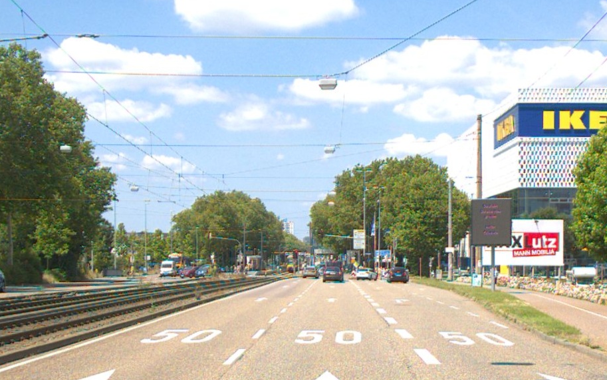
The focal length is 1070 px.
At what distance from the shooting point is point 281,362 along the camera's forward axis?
1772 cm

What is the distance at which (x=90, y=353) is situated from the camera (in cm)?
1959

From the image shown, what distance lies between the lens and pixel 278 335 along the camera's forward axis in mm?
24038

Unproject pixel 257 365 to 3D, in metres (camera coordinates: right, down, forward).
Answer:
(-0.74, 2.67, 17.10)

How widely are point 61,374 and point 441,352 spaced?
7084mm

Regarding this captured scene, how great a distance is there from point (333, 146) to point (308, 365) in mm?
50493

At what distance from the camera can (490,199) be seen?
64.9 meters

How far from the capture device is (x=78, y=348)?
68.8 ft

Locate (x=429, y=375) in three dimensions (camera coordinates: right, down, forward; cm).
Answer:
(184, 259, 1553)

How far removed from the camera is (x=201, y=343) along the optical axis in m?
21.7

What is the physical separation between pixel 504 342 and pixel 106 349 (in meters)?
8.21

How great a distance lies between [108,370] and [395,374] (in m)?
4.39

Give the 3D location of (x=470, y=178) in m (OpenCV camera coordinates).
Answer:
(11.72, -0.80, 75.17)

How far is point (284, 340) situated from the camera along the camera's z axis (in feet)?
74.8

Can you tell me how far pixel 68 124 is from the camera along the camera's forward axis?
81093 mm

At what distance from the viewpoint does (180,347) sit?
67.8 feet

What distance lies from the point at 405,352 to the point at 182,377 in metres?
5.71
